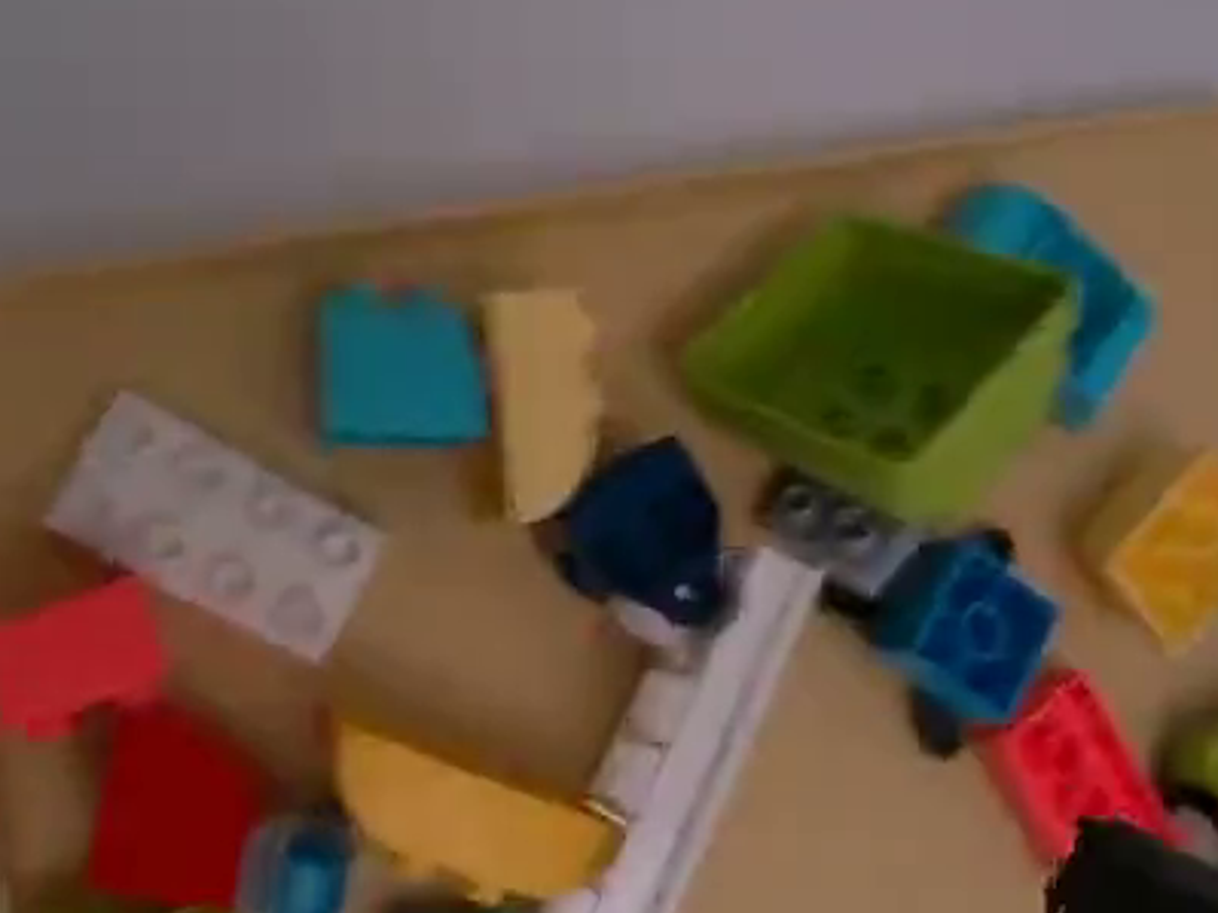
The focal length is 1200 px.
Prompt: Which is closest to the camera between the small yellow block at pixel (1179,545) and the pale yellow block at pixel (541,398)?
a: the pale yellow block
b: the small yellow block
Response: a

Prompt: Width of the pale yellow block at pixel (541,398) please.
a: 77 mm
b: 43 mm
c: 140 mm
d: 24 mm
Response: d

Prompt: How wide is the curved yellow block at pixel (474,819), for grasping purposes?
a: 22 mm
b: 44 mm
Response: a

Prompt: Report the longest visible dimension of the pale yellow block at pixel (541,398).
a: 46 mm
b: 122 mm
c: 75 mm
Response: a

